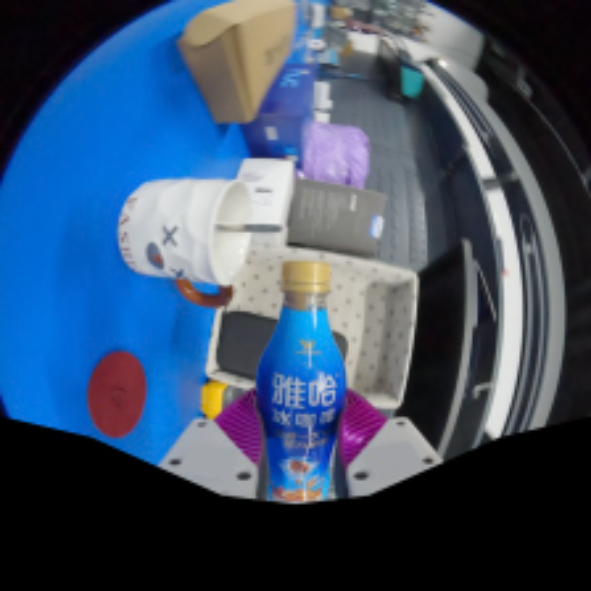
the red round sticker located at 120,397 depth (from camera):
0.144 m
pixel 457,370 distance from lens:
0.318 m
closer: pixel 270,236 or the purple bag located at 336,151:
pixel 270,236
